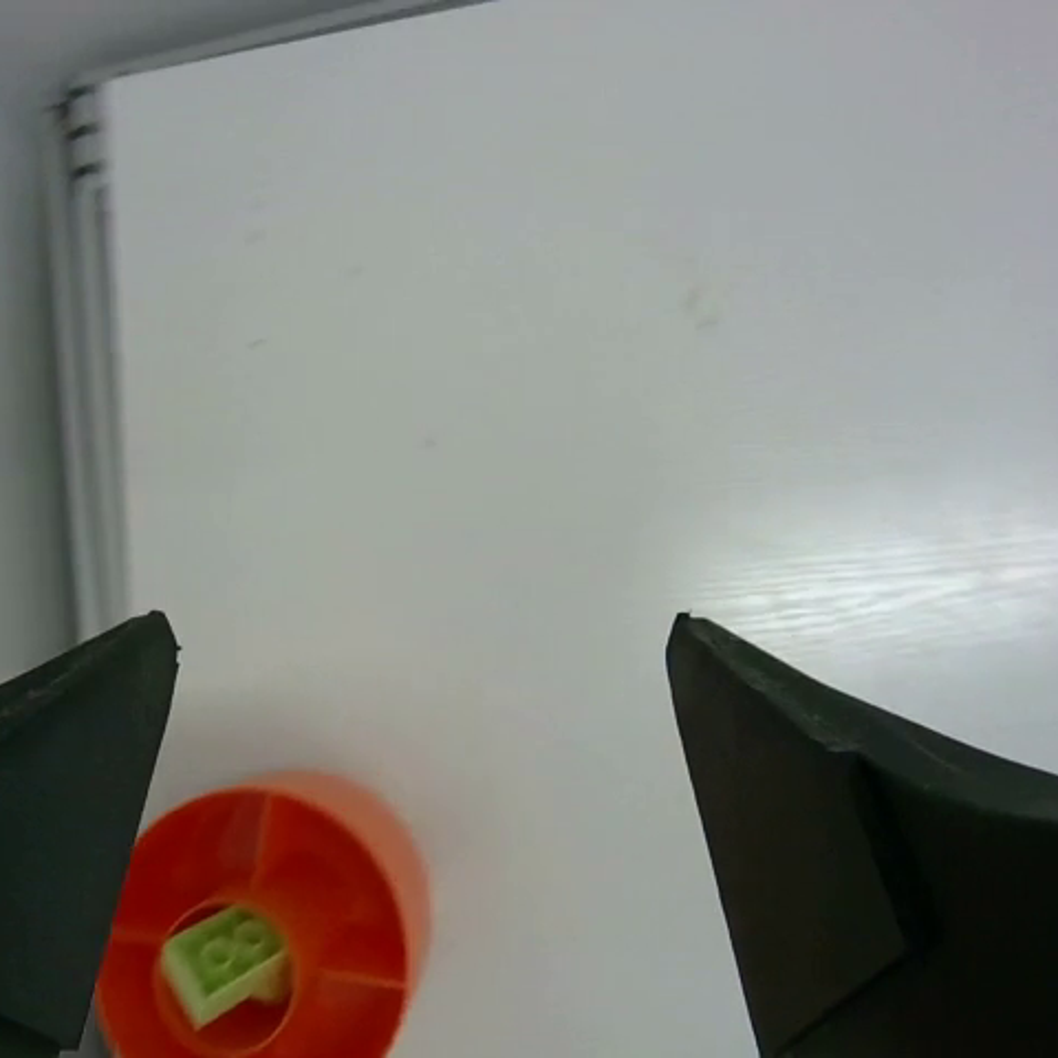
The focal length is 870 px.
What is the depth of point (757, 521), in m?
0.468
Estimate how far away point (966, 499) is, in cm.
45.5
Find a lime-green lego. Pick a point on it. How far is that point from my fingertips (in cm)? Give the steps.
Where the fingertips would meet: at (416, 637), depth ≈ 14.9 cm
Lime-green lego: at (223, 959), depth ≈ 36.0 cm
Ahead = object depth - fingertip depth = 36.0 - 14.9 = 21.1 cm
Right of the fingertips ≈ -9.1 cm
Down from the fingertips ≈ 16.2 cm
Distance = sqrt(ahead^2 + right^2 + down^2) = sqrt(21.1^2 + (-9.1)^2 + 16.2^2) = 28.1 cm
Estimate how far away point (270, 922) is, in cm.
36.2
